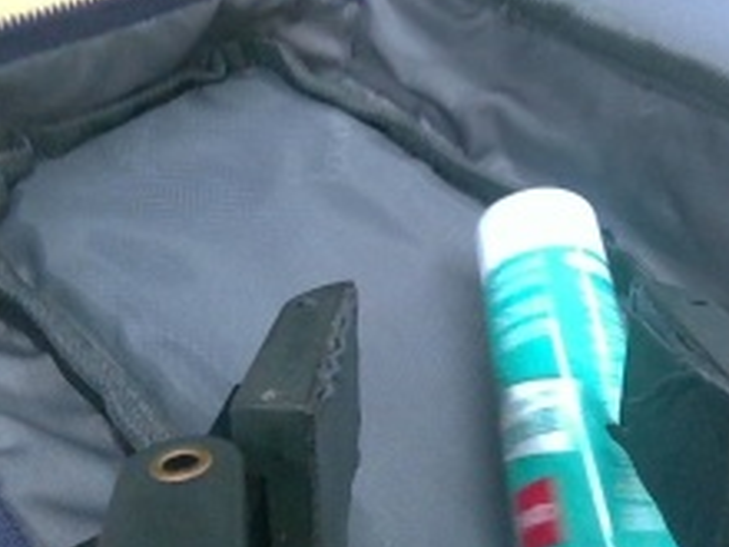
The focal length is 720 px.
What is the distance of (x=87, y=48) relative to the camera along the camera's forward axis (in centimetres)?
17.0

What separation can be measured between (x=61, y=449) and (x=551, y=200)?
97 mm

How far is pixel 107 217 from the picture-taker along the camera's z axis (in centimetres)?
16.8

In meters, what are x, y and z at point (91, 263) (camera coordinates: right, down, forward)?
(-0.058, -0.002, 0.160)

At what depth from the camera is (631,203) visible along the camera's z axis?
0.516ft

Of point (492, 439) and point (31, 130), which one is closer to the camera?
point (492, 439)

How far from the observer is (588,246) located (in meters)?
0.12

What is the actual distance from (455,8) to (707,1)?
62mm

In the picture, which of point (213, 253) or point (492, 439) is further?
point (213, 253)

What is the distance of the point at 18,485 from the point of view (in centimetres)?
11.5

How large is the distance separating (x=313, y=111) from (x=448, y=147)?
3.7 cm

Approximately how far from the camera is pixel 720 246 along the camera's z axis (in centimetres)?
14.3

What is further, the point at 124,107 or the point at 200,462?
the point at 124,107

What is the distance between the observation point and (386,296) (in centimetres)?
15.7

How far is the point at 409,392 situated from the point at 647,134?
0.249ft

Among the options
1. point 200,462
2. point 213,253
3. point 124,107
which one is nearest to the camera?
point 200,462

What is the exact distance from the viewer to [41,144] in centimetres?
17.8

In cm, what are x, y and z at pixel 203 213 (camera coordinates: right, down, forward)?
(-3.6, -1.4, 17.0)

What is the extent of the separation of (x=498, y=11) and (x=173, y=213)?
0.294 feet

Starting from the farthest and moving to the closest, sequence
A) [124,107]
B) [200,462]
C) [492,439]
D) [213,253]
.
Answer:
1. [124,107]
2. [213,253]
3. [492,439]
4. [200,462]

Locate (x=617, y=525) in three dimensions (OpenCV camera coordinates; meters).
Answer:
(0.032, 0.032, 0.087)

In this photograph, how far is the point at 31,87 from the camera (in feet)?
0.55

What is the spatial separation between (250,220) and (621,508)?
10.8cm
